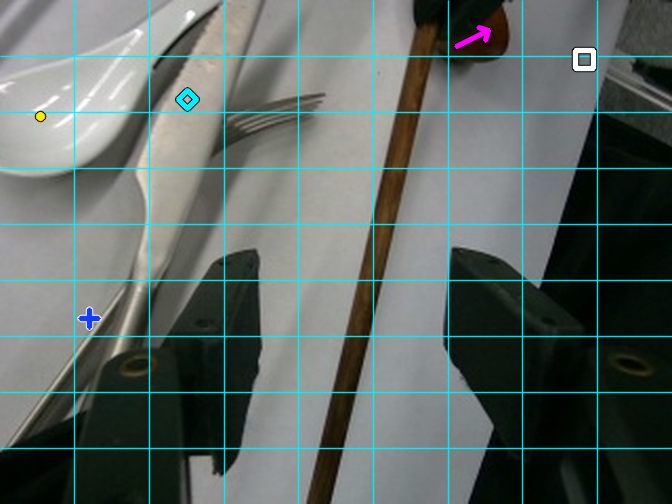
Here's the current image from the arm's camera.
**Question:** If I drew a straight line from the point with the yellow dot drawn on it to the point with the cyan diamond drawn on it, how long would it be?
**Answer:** 5.2 centimetres

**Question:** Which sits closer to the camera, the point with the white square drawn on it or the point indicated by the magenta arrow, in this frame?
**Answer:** the point indicated by the magenta arrow

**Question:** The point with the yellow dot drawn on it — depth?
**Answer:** 15.1 centimetres

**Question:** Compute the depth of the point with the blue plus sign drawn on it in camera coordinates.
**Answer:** 15.2 centimetres

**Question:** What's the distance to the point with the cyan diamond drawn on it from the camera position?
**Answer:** 14.9 centimetres

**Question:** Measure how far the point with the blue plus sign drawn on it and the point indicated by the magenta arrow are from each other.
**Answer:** 19.8 centimetres

